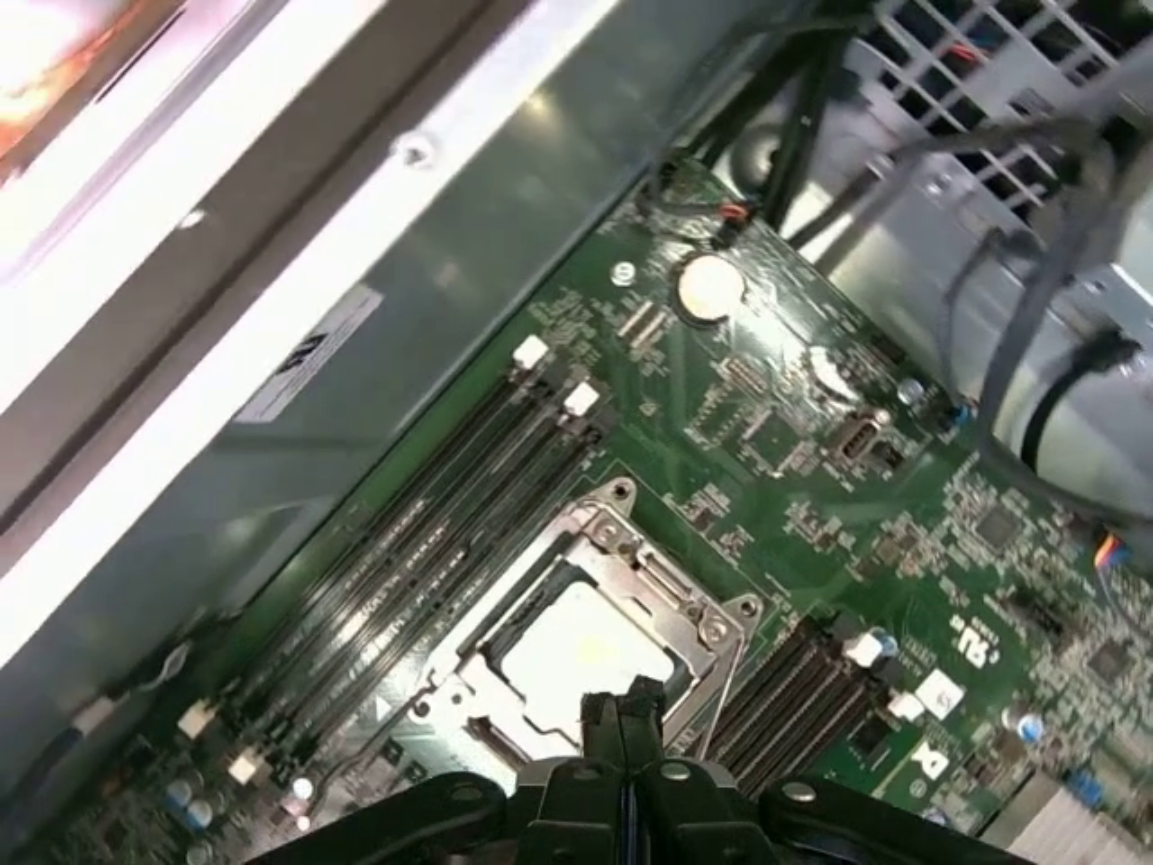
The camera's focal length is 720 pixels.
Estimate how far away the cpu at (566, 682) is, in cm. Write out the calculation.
Real size ≈ 4.4 cm
Edges: (530, 719), (630, 620)
Size in pixels = sqrt((630 - 530)^2 + (719 - 620)^2) = 141 px
Depth = focal length * real size / size in pixels = 720 * 4.4 / 141 = 22.5 cm
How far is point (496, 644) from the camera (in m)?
0.226
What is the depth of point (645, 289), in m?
0.233
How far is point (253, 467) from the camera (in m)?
0.139
